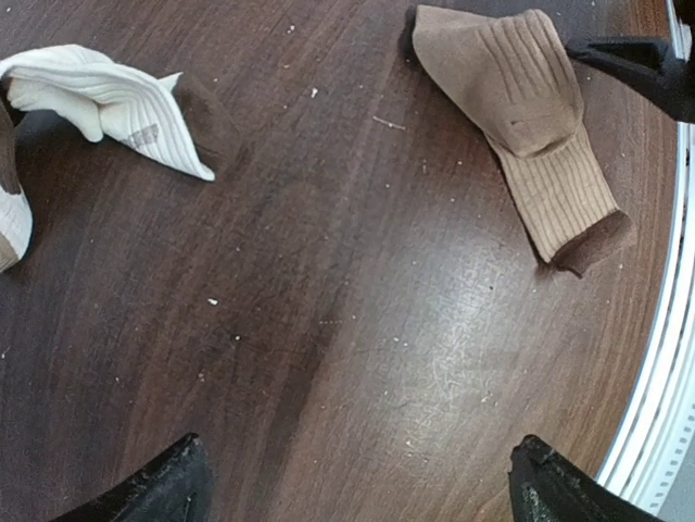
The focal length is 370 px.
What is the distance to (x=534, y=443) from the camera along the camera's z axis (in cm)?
8.3

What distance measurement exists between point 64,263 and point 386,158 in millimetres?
187

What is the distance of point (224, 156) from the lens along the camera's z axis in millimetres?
159

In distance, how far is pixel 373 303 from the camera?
183 millimetres

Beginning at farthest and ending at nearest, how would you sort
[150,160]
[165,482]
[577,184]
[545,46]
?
[577,184], [150,160], [545,46], [165,482]

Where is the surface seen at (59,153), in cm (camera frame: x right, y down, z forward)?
(-17.4, -6.9, 15.7)

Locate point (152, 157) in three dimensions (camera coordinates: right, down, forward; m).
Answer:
(-0.103, -0.058, 0.159)

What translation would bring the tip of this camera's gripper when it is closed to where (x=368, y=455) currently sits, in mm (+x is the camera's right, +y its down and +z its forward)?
(5, 46, 87)

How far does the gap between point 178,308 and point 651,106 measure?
0.388m

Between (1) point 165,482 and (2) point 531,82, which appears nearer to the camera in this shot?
(1) point 165,482

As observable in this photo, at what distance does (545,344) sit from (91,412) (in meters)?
0.268

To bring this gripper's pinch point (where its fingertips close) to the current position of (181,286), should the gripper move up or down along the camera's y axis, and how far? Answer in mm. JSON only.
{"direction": "up", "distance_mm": 46}

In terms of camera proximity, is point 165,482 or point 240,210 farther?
point 240,210

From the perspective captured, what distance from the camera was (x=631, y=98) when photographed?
22.2 cm

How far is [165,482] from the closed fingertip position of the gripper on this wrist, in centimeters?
5.3

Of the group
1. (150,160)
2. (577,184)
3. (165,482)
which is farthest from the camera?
(577,184)

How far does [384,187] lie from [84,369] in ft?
0.632

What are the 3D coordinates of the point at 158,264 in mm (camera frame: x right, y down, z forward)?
(-101, -3, 167)

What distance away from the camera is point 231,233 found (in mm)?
173

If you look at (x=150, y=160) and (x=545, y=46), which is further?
(x=150, y=160)

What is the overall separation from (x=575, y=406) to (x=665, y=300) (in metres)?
0.121

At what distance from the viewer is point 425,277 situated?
0.188m

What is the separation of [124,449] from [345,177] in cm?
19.4

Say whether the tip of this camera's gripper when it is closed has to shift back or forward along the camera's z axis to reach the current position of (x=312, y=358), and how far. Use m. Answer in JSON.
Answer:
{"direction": "forward", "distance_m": 0.085}

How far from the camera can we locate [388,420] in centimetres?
18.3

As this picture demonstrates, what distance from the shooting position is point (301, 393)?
17.6 cm

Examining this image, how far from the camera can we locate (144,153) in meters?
0.160
